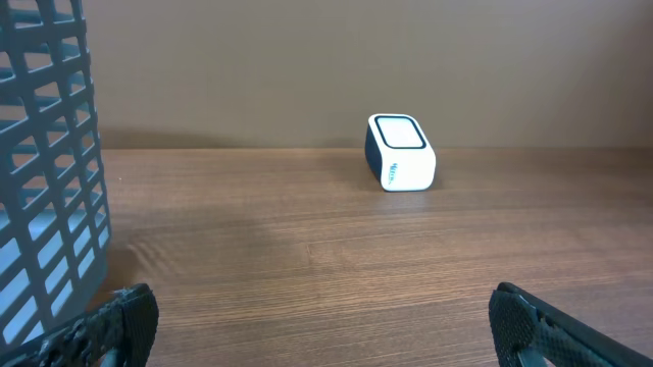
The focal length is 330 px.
By how much, and which way, is the grey-blue basket seen at [55, 225] off to the side of the gripper? Use a full sentence.
Answer:
Compared with the fingertips, the grey-blue basket seen at [55, 225] sits off to the side by 18.2 cm left.
find the forward offset of the grey-blue basket seen at [55, 225] from the fingertips along the gripper's axis
Use a full sentence.
Answer:
The grey-blue basket seen at [55, 225] lies ahead of the gripper tips, along the gripper axis, by 11.4 cm.
